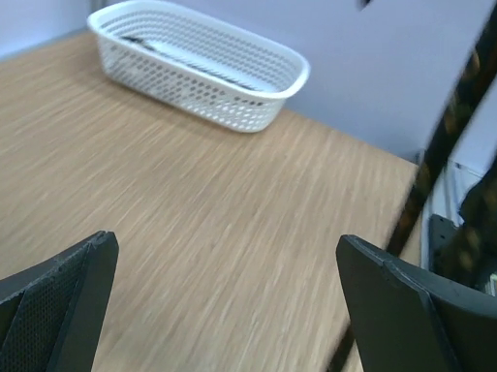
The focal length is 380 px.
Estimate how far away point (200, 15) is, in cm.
74.0
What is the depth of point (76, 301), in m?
0.111
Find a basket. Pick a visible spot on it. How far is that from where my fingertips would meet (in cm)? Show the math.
Where the fingertips would meet: at (226, 244), depth ≈ 14.9 cm
Basket: at (209, 60), depth ≈ 77.1 cm
Forward = object depth − fingertip depth = 77.1 − 14.9 = 62.2 cm
Right of the fingertips ≈ -4.9 cm
Down from the fingertips ≈ -29.7 cm
Straight-line distance = √(forward² + right² + down²) = √(62.2² + (-4.9)² + (-29.7)²) = 69.1 cm
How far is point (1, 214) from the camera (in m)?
0.394
